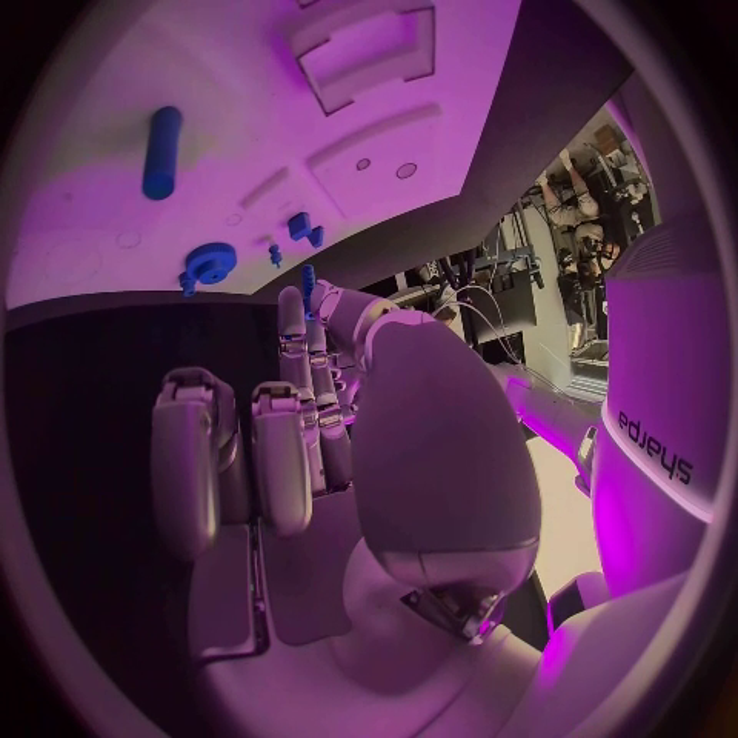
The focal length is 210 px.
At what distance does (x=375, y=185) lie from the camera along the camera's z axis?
18.4cm

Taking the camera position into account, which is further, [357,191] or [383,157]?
[357,191]

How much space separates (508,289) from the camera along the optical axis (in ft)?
4.017

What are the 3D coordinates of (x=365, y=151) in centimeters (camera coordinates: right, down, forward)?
(0.1, -14.2, 13.4)

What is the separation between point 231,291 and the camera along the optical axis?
30.7cm

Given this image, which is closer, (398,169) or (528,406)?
(398,169)

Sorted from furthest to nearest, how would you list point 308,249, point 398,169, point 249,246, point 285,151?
point 308,249
point 249,246
point 398,169
point 285,151

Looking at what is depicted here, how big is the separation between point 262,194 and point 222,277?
0.110 meters

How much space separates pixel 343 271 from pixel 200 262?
0.339 m

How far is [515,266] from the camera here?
124.8cm

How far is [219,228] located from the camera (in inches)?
6.23

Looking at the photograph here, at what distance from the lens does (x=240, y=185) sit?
0.412 ft

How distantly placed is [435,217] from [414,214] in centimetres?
6.1

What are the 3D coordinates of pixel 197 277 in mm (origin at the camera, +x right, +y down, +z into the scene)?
(-194, -85, 188)

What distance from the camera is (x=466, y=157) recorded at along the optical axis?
16.7 centimetres

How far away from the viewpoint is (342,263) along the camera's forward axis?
41.9cm

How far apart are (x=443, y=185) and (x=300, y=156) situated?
186 mm
